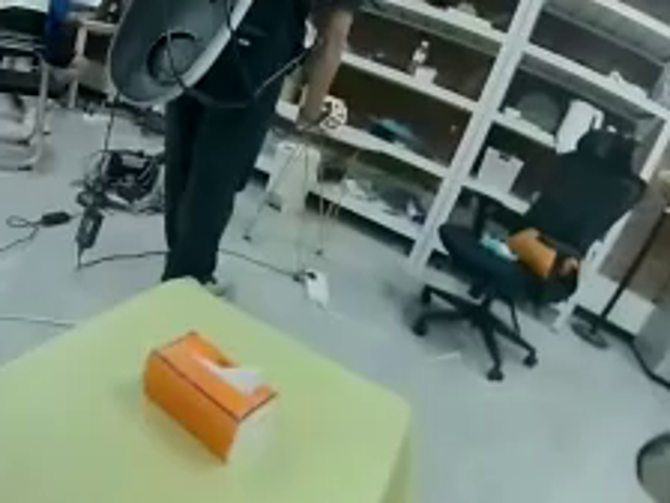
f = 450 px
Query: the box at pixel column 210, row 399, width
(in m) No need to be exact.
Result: Around 0.10 m.
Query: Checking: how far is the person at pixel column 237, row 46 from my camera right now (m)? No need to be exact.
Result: Around 1.10 m.
